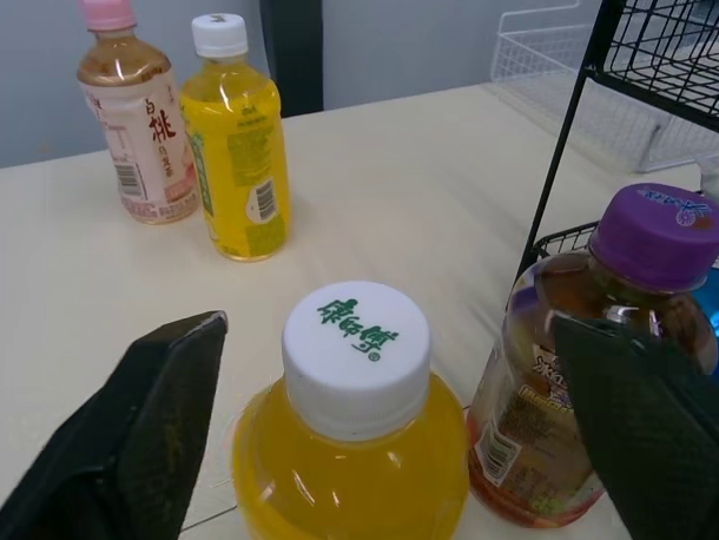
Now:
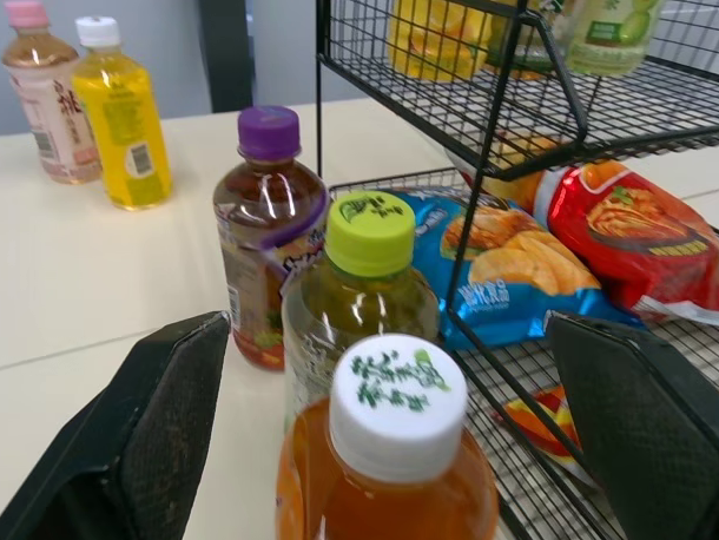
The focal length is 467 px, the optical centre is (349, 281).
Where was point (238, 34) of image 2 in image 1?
[311, 16]
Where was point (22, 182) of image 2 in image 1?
[99, 224]
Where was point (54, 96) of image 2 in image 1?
[145, 119]
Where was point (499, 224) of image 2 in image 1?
out of view
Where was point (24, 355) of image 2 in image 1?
hidden
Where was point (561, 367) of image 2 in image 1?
on the gripper
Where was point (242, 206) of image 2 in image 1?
hidden
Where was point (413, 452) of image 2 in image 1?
moved
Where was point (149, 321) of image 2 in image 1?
hidden
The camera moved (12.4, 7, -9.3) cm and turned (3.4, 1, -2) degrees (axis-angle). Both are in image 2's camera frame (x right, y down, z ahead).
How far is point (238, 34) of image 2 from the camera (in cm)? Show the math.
Same point in image 1: (311, 16)
Lens distortion: small
Without the rotation = (311, 16) rotated by (-3.4, -1, 2) degrees = (313, 50)
Parallax in x = 313 − 238 = 75 px
Pixels from centre = 313 − 349 = -36 px
Depth = (focal length × move right − pixels from centre × move ahead) ÷ parallax = (467 × 12.4 − (-36) × (-9.3)) ÷ 75 = (5790.8 − 334.8) ÷ 75 = 5456 ÷ 75 = 72.7 cm
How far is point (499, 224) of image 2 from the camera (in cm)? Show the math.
Same point in image 1: out of view, so can't triangulate
Depth by eye ≈ 28.4 cm
